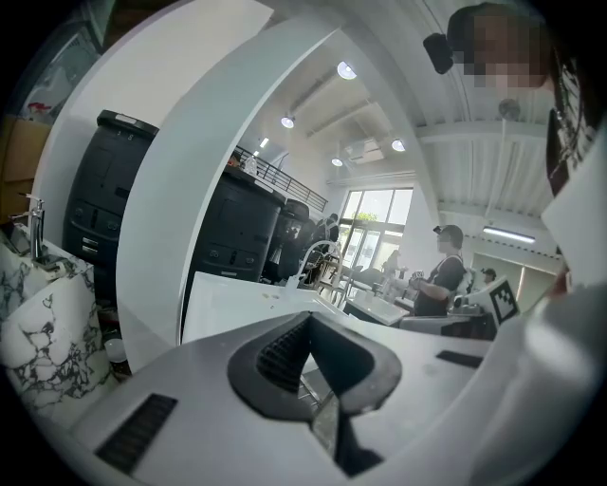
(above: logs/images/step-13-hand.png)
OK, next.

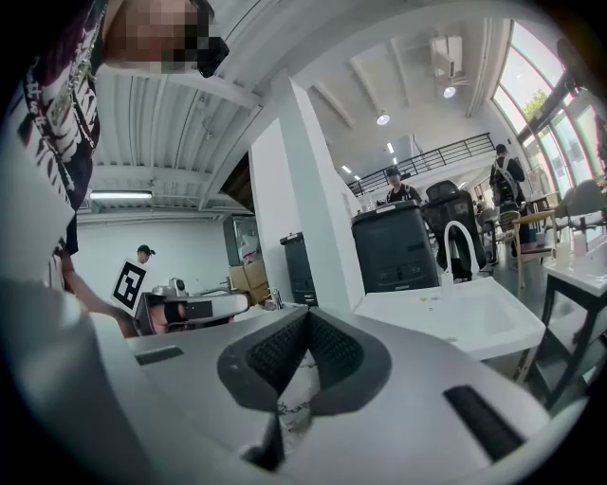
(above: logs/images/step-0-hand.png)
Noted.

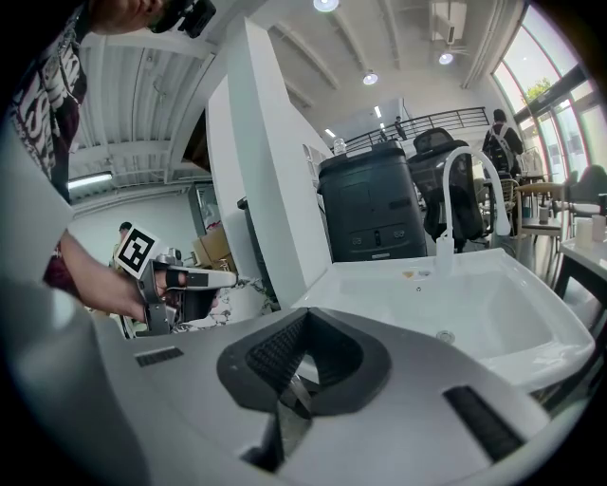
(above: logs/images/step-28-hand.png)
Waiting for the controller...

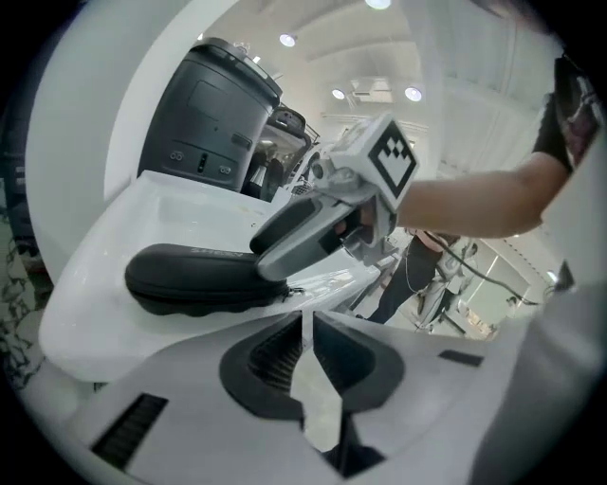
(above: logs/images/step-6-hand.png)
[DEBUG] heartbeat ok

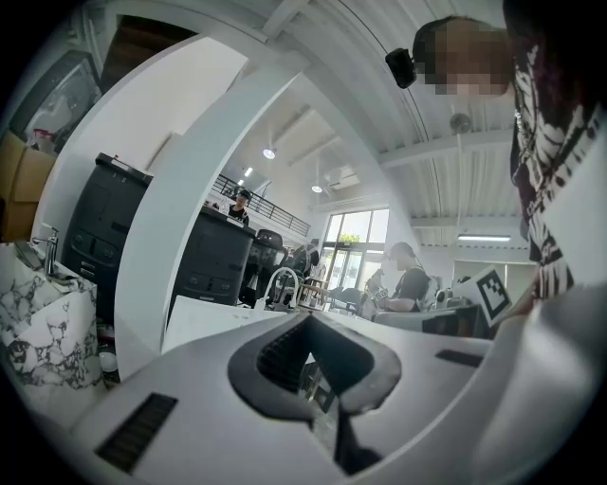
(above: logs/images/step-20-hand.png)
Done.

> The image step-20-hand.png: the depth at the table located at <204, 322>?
0.54 meters
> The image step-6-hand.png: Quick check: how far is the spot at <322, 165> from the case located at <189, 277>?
0.16 meters
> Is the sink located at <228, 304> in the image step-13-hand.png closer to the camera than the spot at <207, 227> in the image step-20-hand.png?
yes
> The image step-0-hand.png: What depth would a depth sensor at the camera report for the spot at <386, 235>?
0.94 meters
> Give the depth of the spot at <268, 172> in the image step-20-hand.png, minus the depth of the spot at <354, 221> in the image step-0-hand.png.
4.70 meters
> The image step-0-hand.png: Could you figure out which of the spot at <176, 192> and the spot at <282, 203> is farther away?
the spot at <176, 192>
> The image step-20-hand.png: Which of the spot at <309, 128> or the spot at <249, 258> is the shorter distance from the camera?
the spot at <249, 258>
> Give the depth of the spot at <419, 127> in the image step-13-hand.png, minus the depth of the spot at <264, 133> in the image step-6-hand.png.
0.25 meters
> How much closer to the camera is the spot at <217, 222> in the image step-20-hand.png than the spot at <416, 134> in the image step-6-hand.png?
2.48 meters
